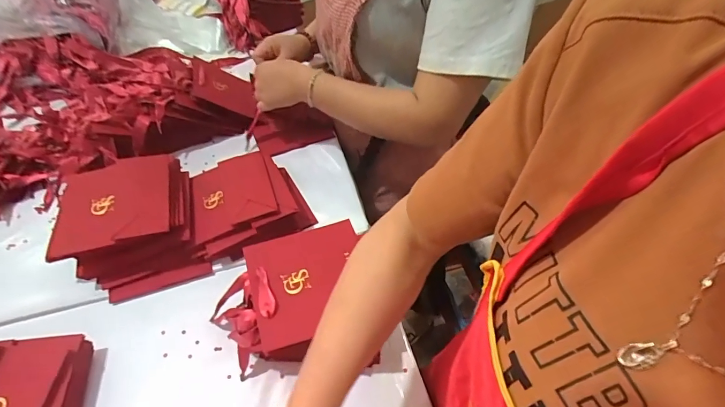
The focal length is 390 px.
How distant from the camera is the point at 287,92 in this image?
65.8cm

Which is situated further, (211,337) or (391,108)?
(391,108)

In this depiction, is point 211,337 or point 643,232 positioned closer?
point 643,232

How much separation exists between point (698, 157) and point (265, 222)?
0.49m

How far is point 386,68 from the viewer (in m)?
0.62

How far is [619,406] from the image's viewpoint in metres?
0.16

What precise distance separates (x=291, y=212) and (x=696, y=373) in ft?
1.56

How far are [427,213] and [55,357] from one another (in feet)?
1.51

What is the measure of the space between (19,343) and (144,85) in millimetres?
457

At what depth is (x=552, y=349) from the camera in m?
0.18

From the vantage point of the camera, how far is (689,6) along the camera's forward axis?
164 millimetres

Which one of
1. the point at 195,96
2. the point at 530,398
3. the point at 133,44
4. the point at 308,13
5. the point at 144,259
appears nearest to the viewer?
the point at 530,398

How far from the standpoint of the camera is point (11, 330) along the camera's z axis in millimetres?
513

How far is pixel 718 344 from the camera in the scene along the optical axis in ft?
0.45

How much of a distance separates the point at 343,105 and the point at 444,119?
0.499 feet

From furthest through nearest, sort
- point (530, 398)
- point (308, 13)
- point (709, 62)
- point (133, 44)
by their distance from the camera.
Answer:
point (308, 13) → point (133, 44) → point (530, 398) → point (709, 62)

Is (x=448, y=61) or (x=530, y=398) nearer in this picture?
(x=530, y=398)

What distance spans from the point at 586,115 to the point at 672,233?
0.07 meters

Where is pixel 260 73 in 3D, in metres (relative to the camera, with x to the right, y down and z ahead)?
(-0.167, -0.212, 0.647)

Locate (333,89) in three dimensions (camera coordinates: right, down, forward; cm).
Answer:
(-4.4, -17.1, 59.5)

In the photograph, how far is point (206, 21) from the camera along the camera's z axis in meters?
0.98

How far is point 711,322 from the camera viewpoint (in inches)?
5.51

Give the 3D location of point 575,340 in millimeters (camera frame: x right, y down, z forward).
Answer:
(95, 61, 173)
